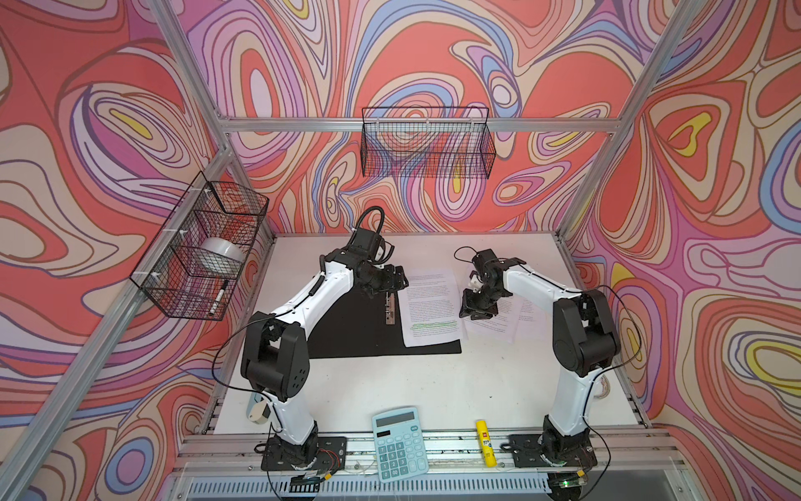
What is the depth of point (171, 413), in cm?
73.1
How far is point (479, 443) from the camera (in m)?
0.762
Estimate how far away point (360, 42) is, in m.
0.794
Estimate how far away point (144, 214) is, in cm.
67.2
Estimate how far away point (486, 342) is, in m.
0.938
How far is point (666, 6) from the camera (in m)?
0.736
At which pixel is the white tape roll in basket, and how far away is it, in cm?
(218, 248), 74.7 cm
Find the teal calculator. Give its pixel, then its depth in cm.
(399, 437), 75.0 cm
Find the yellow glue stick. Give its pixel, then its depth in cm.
(491, 460), 72.4 cm
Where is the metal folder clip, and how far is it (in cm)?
(389, 306), 100.5 cm
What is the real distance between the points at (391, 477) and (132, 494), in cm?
52.8
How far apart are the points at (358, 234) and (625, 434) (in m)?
0.849
